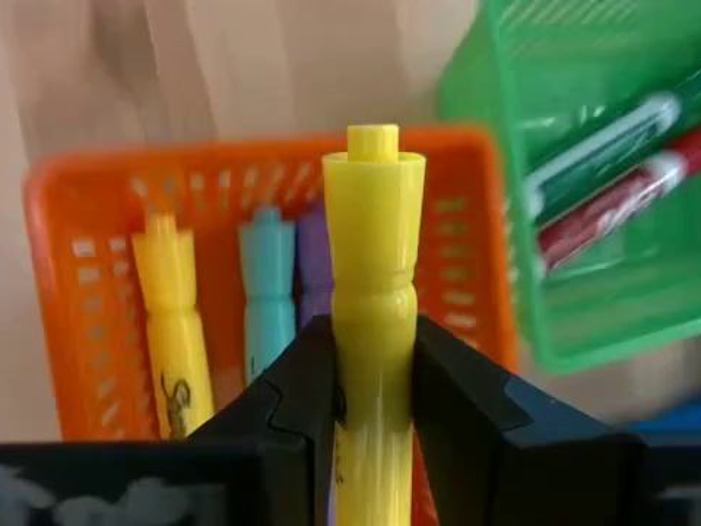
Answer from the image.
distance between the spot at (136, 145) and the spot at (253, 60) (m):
0.049
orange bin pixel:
(88, 278)
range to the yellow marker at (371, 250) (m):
0.085
